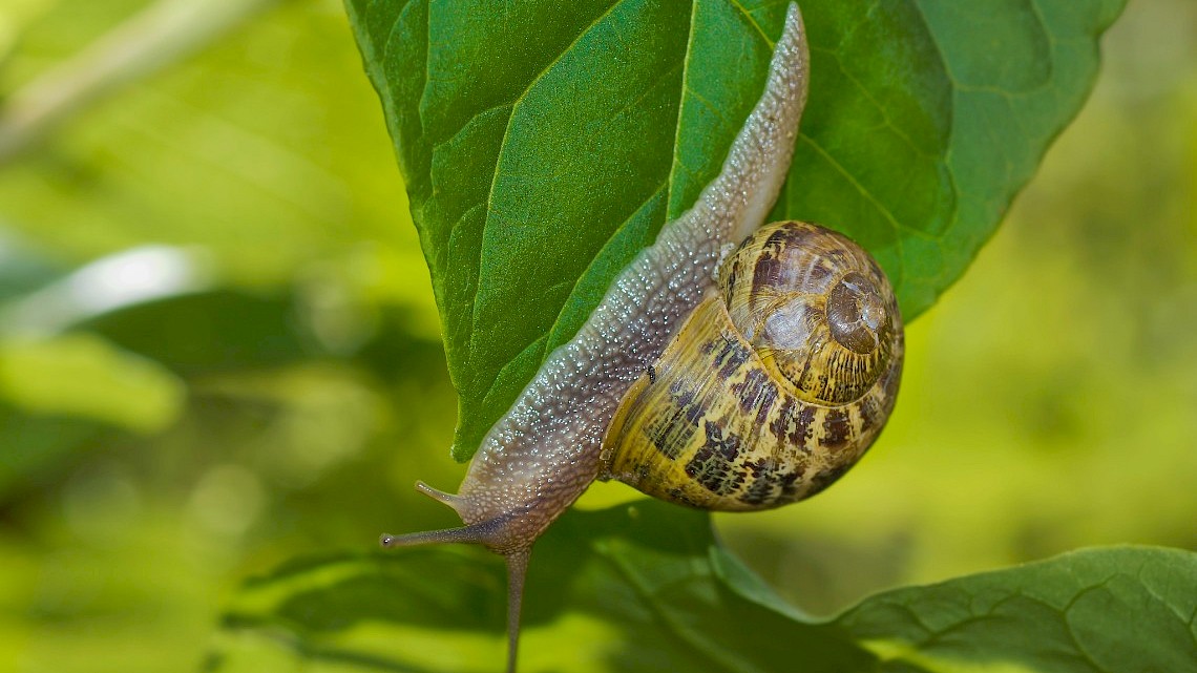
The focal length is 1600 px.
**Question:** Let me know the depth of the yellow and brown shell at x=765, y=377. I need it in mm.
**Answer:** The camera is 150 mm from the yellow and brown shell at x=765, y=377.

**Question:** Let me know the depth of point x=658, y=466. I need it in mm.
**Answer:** The camera is 151 mm from point x=658, y=466.

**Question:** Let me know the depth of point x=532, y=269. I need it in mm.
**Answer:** The camera is 128 mm from point x=532, y=269.

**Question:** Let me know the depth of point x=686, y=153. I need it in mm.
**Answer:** The camera is 134 mm from point x=686, y=153.

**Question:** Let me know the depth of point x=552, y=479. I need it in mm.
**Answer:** The camera is 157 mm from point x=552, y=479.

